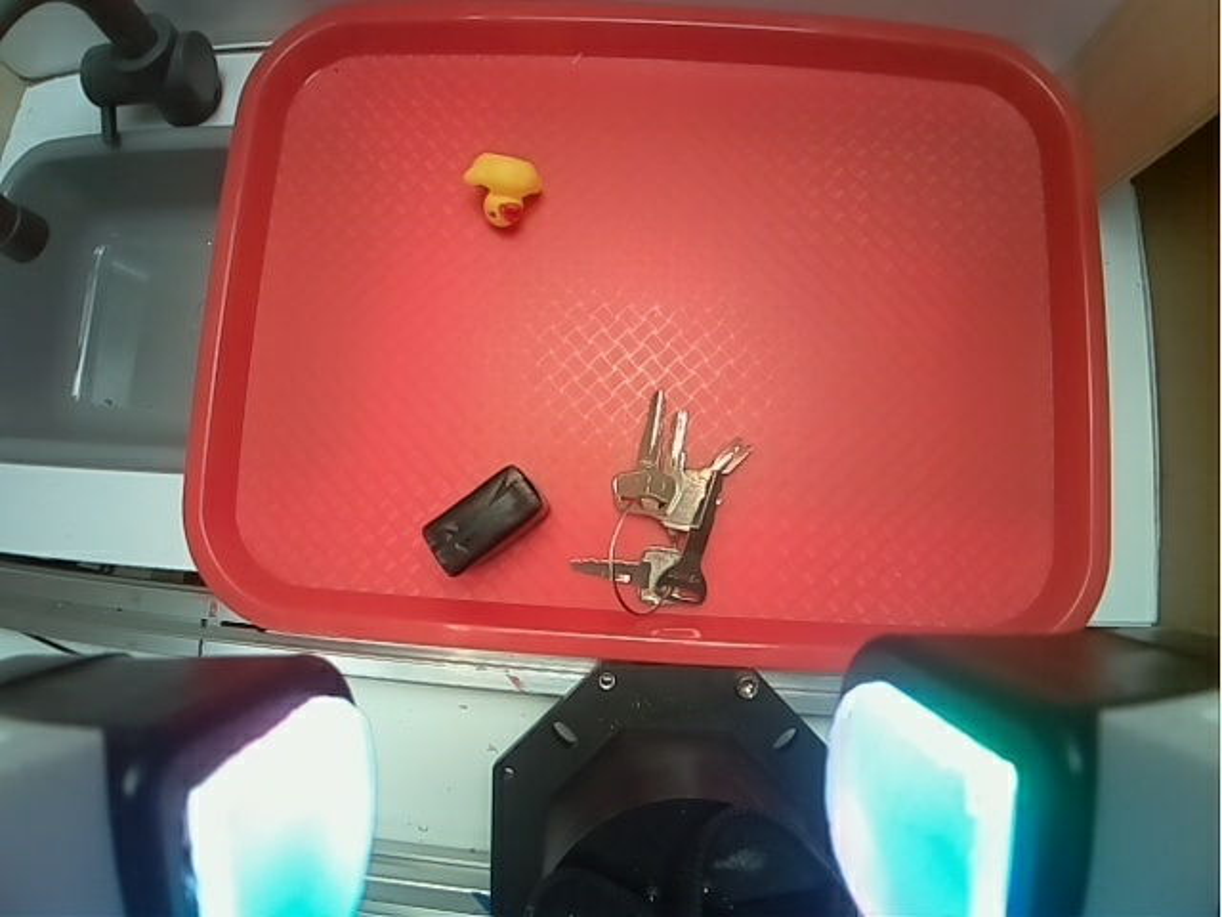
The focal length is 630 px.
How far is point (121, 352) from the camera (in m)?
0.303
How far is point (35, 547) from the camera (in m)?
0.295
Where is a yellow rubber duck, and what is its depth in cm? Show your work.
Location: (501, 190)
Edges: (489, 154), (521, 212)
Span in the image = sqrt((521 - 489)^2 + (212 - 154)^2) = 66 px
Actual span: about 2.9 cm
Depth = focal length * actual span / span in the image = 630 * 2.9 / 66 = 27.7 cm
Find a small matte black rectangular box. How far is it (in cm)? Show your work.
Location: (482, 516)
Edges: (433, 553), (533, 486)
Span in the image = sqrt((533 - 433)^2 + (553 - 486)^2) = 120 px
Actual span: about 4.7 cm
Depth = focal length * actual span / span in the image = 630 * 4.7 / 120 = 24.7 cm
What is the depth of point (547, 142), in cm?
29.9
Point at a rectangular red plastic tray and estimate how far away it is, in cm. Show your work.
Location: (1072, 287)
Edges: (208, 305), (1104, 362)
Span in the image = sqrt((1104 - 208)^2 + (362 - 305)^2) = 898 px
Actual span: about 41.4 cm
Depth = focal length * actual span / span in the image = 630 * 41.4 / 898 = 29.0 cm
